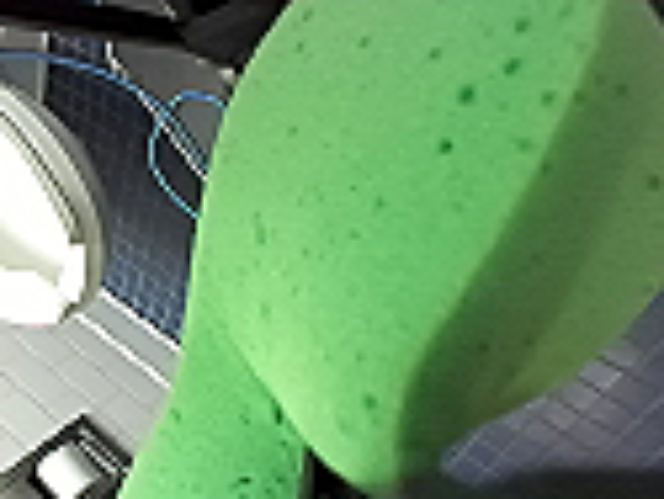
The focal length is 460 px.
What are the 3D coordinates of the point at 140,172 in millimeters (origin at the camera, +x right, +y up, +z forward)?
(-422, 171, 982)

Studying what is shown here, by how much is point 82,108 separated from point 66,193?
1.683 ft

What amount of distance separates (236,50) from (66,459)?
2.701ft

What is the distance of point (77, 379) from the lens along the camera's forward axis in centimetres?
98.5

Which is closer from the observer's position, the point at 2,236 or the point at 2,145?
the point at 2,145

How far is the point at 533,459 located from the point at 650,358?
0.848 feet

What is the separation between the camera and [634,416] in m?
0.744

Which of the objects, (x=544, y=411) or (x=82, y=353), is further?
(x=82, y=353)

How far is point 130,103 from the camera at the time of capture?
92.8cm

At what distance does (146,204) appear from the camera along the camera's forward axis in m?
1.006

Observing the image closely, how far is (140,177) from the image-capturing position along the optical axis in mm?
986

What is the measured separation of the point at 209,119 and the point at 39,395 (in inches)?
29.88

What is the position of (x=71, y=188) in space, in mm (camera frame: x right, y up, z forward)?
(-347, 82, 582)

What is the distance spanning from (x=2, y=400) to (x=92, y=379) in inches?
7.15

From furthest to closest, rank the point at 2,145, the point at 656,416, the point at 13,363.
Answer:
the point at 13,363 → the point at 656,416 → the point at 2,145

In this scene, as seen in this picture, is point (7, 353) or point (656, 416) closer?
point (656, 416)

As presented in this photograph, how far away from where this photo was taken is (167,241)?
1021 millimetres

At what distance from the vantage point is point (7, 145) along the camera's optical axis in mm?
560

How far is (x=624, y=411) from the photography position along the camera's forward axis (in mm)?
747

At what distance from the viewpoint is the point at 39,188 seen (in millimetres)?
560

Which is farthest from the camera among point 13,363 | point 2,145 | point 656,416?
point 13,363

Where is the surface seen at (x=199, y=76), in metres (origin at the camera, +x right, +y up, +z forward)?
(-0.167, 0.217, 0.567)

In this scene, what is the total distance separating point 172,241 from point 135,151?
213 millimetres
